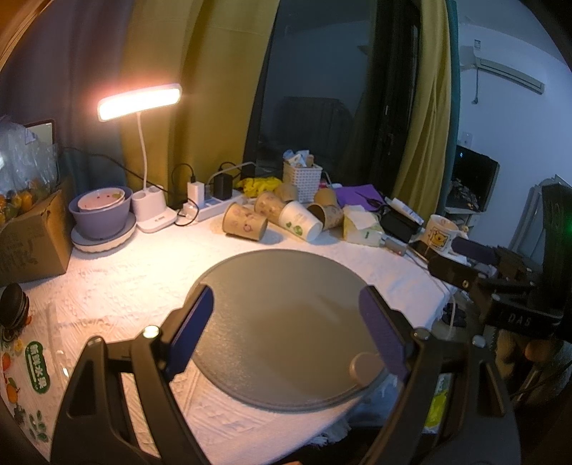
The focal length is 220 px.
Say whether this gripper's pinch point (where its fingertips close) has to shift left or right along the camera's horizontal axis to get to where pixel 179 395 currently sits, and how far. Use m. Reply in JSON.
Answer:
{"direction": "left", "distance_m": 0.114}

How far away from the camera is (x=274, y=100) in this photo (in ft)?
2.09

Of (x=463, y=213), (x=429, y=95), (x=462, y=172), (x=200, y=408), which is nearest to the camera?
(x=200, y=408)

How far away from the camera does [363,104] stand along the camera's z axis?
1.03 metres

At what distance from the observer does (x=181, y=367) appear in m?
0.07

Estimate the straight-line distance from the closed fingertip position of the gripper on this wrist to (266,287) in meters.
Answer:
0.23

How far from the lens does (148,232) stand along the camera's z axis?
1.414 ft

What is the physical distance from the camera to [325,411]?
0.18m

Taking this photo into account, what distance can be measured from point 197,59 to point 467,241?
0.61 metres

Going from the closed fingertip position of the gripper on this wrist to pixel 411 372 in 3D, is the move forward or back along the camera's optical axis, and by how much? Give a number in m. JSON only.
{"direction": "back", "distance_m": 0.075}

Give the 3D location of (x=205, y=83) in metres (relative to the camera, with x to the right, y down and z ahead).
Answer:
(-0.191, -0.356, 0.413)

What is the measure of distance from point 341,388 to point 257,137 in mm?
682

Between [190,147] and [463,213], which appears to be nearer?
[190,147]

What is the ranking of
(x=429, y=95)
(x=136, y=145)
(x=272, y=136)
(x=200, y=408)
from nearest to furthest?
(x=200, y=408) → (x=136, y=145) → (x=272, y=136) → (x=429, y=95)

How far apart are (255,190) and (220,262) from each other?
28.5cm

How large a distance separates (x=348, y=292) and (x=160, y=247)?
1.219 ft

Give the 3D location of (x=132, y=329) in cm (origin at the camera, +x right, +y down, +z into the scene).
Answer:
(-20.6, 13.3, 22.3)

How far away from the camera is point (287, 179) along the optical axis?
26.73 inches

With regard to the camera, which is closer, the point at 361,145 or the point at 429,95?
the point at 429,95

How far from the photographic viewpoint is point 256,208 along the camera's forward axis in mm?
547

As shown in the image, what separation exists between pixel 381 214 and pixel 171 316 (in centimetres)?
66.0

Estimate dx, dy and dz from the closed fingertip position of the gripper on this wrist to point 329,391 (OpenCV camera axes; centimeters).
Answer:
(5.2, 14.9, 6.8)

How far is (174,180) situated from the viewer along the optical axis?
1.667 ft

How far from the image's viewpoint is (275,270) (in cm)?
38.7

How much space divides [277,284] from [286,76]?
2.215ft

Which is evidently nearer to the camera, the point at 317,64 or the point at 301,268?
the point at 301,268

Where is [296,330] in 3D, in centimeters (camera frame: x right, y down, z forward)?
(1.7, 13.5, 27.7)
